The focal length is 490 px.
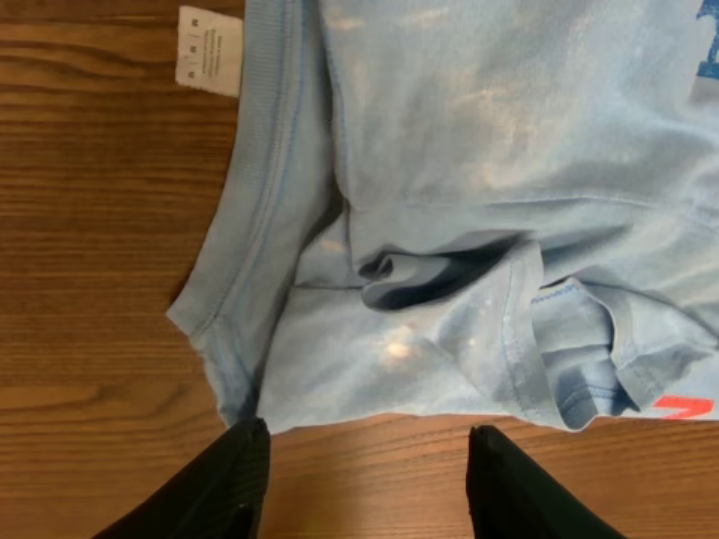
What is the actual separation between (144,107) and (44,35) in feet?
0.127

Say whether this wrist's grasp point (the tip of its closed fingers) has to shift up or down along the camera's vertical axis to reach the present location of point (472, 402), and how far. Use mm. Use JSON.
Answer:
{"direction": "down", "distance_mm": 33}

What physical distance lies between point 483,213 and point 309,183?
0.074 meters

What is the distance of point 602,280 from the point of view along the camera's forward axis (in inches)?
8.81

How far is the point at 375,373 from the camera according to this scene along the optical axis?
0.775 feet

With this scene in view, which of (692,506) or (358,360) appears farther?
(692,506)

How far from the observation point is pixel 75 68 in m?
0.178

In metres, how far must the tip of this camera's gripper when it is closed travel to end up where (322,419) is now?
0.159

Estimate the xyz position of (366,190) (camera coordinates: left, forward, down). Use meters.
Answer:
(-0.003, 0.197, -0.032)

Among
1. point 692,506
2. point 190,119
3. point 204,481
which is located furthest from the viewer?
point 692,506

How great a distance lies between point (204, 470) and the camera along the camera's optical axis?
0.071 meters

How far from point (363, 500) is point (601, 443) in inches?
5.69

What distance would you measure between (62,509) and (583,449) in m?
0.308

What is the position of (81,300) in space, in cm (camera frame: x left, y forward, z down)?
(12.6, 22.3, 1.4)

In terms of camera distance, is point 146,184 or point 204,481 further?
point 146,184

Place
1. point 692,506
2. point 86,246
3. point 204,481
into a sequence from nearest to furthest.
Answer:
point 204,481 < point 86,246 < point 692,506

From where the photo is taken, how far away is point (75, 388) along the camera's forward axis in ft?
0.807

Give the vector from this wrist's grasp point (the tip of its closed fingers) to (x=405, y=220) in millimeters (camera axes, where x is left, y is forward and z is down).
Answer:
(-18, 109, -54)

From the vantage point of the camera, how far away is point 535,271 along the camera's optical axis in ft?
0.699

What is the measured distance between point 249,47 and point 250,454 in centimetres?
14.7

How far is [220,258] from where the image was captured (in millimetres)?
215

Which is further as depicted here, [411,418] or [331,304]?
[411,418]

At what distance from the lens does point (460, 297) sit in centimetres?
21.4

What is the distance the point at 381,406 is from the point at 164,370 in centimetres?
10.9

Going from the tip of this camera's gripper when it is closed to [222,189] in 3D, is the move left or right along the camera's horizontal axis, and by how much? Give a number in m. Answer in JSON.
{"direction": "left", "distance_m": 0.058}

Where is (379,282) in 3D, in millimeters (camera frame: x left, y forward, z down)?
(-9, 213, 6)

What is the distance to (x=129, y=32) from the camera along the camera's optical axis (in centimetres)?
17.3
